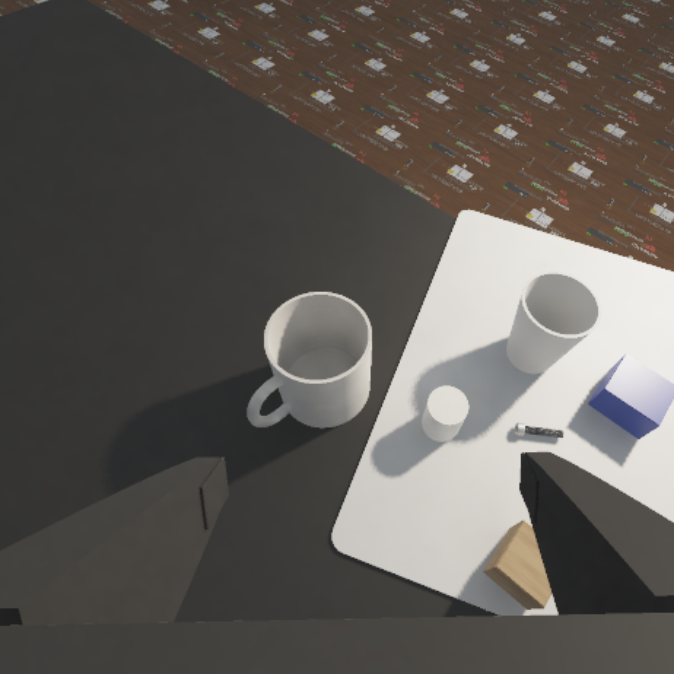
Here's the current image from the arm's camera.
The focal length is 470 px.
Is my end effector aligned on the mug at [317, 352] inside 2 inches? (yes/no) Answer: no
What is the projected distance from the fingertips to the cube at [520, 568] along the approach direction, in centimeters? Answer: roughly 18.4 centimeters
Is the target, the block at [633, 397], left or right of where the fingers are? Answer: right
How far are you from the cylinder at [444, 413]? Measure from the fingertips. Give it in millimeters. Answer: roughly 290 millimeters
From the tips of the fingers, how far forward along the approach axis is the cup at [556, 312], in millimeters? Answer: roughly 357 millimeters
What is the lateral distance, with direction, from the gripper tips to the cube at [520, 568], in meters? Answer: right: 0.097 meters
